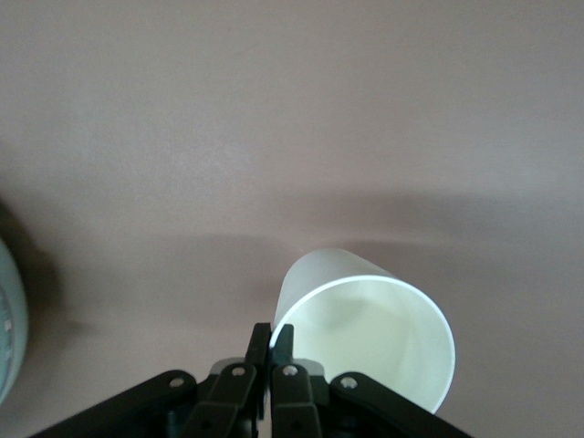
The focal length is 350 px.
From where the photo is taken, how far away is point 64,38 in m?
0.28

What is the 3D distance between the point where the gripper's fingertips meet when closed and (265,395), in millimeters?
32

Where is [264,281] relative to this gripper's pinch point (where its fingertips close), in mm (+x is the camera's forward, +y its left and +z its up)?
(134, 16, 13)

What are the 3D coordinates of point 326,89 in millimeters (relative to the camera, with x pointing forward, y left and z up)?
(280, -25, 106)

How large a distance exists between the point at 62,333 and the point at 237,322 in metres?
0.15

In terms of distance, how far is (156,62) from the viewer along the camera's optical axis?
0.914 feet

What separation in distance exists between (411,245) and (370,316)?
0.323ft

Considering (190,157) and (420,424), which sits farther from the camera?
(190,157)

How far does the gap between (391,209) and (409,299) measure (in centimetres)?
12.4

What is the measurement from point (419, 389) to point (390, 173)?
17.3 centimetres

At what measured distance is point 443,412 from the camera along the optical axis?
0.31 metres

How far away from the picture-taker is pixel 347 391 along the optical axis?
107mm

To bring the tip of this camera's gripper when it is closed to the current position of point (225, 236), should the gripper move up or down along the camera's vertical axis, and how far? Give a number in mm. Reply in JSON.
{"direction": "up", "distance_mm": 51}

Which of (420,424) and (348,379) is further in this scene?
(348,379)

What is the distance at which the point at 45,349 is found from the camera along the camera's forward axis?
307mm

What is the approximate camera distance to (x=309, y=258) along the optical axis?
0.820 ft

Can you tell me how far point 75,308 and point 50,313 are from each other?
0.88 inches

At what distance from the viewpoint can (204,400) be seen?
0.344ft

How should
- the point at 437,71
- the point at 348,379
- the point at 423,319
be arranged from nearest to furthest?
the point at 348,379 → the point at 423,319 → the point at 437,71

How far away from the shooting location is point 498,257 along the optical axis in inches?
11.58

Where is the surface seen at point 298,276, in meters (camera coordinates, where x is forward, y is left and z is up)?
(0.200, -0.002, -0.030)

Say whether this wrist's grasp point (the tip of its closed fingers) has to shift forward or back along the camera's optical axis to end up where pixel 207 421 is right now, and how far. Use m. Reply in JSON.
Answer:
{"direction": "back", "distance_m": 0.075}

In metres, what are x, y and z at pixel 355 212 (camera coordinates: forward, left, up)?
(0.291, -0.050, 0.009)

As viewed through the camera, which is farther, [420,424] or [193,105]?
[193,105]

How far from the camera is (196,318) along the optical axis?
303 millimetres

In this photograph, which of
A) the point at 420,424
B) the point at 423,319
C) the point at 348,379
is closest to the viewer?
the point at 420,424

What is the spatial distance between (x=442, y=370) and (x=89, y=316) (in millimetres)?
285
